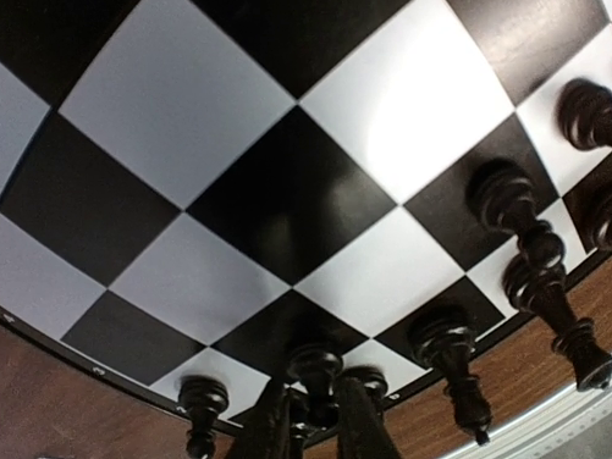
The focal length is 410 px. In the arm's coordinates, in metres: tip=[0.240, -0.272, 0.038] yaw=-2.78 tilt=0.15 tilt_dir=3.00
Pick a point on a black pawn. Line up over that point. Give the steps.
Black pawn: at (588, 116)
Going straight down, the gripper lands at: (314, 392)
Gap right in the image ~ 0.059 m
Gap up in the image ~ 0.069 m
Image right, in the arm's axes = (cos(yaw), sin(yaw)) = (cos(-2.78), sin(-2.78)) = (-0.935, -0.354)
Image up, in the arm's axes = (-sin(yaw), cos(yaw)) = (0.354, -0.935)
Move = gap right * image right + gap up * image up = 0.059 * (-0.935, -0.354) + 0.069 * (0.354, -0.935) = (-0.031, -0.085) m
Target = tip + move = (0.240, -0.272) + (-0.031, -0.085) = (0.209, -0.357) m
Distance to move = sqrt((-0.031)**2 + (-0.085)**2) = 0.090 m
Already lined up (within 0.02 m)? 0.090 >= 0.02, so no
